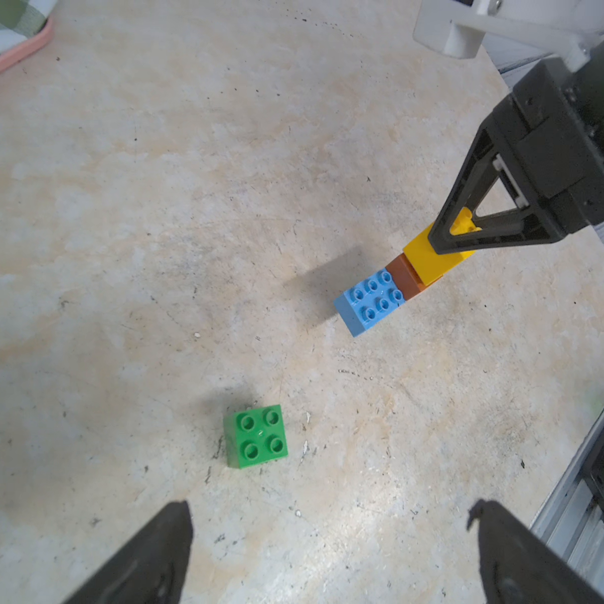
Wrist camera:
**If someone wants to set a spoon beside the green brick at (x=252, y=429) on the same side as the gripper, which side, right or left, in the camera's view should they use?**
right

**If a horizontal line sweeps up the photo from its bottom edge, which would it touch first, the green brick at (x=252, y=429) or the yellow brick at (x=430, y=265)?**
the green brick

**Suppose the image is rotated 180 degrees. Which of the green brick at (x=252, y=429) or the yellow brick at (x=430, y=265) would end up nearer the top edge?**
the green brick

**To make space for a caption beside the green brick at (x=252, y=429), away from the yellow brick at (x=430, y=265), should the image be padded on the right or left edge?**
left

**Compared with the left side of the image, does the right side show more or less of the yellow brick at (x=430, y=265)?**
more

